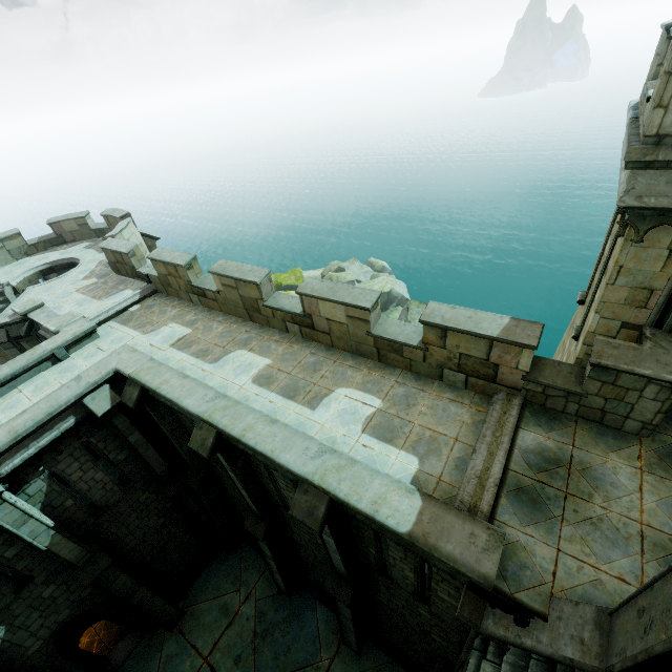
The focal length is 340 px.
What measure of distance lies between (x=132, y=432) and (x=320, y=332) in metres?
6.82

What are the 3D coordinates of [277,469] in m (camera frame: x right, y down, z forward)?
(-1.26, 2.89, 7.26)

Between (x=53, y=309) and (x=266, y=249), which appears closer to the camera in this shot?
(x=53, y=309)

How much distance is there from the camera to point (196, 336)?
11.5m

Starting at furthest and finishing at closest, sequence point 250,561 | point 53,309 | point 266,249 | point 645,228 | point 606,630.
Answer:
point 266,249, point 250,561, point 53,309, point 645,228, point 606,630

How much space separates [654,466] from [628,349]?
6.83ft

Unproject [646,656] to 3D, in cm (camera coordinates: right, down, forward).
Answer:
(283, 293, 307)

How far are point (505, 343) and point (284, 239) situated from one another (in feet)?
239

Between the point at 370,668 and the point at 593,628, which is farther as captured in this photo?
the point at 370,668

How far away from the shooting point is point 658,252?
550cm

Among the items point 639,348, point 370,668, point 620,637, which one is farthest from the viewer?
point 370,668

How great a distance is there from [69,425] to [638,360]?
43.2 ft

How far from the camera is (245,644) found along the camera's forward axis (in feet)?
41.3

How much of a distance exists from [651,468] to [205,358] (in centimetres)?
1071

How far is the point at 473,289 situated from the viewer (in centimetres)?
5066

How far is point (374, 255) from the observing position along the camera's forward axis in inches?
2445

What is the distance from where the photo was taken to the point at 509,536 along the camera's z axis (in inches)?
210

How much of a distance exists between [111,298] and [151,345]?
438cm

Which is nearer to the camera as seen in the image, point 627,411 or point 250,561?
point 627,411

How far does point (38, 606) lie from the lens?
9.95 metres

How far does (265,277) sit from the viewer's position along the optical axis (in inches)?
402

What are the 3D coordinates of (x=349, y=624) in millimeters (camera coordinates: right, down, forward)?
(405, 8893, 10367)

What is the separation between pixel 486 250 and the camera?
55094mm
